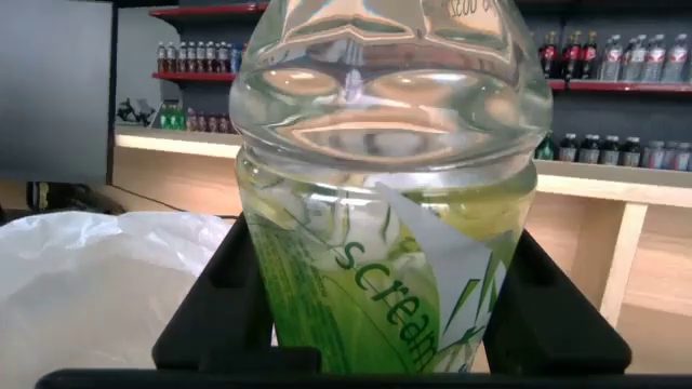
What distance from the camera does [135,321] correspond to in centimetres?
35.5

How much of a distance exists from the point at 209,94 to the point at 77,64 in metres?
1.652

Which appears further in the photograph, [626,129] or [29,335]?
[626,129]

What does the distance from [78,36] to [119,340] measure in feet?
1.523

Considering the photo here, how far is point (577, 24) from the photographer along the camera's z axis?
1585 millimetres

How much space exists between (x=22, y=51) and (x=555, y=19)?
1.899 metres

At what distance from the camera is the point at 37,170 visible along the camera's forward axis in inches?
20.36

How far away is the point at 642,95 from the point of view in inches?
60.05

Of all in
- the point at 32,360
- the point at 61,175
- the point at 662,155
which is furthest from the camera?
the point at 662,155

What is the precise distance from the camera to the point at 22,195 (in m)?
0.715

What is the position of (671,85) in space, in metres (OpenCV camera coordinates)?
(1.340, -0.449, 1.437)

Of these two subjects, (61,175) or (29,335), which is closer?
(29,335)

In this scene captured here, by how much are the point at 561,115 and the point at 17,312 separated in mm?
1956

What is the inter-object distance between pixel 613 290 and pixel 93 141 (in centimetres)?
68.7

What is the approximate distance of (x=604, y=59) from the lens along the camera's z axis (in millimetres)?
1535

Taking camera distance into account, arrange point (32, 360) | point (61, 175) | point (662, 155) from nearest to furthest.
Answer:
point (32, 360), point (61, 175), point (662, 155)

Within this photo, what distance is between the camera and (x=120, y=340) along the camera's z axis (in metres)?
0.343

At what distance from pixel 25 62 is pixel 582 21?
1961 millimetres

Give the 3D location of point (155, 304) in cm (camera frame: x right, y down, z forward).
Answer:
(-19.3, 11.1, 35.6)

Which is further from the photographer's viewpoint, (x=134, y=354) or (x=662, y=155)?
(x=662, y=155)

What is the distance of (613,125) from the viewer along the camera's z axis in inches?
62.57

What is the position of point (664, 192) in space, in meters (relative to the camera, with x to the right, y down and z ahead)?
(0.287, -0.002, 0.315)

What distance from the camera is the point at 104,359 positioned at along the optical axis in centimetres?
32.3
